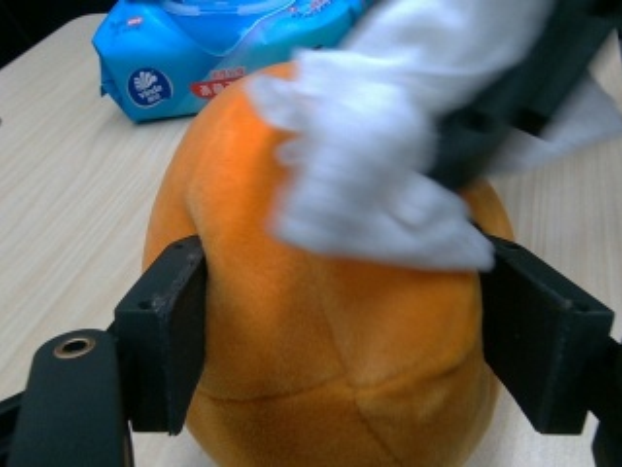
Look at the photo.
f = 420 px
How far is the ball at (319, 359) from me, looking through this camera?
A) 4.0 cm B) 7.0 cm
B) 7.0 cm
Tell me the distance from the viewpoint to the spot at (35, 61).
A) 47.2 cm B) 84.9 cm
A) 47.2 cm
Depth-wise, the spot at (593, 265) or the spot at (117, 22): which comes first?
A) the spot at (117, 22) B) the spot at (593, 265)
B) the spot at (593, 265)
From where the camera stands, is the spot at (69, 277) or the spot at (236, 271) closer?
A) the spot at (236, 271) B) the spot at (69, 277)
A) the spot at (236, 271)
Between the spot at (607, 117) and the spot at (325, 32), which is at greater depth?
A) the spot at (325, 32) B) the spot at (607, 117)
A) the spot at (325, 32)
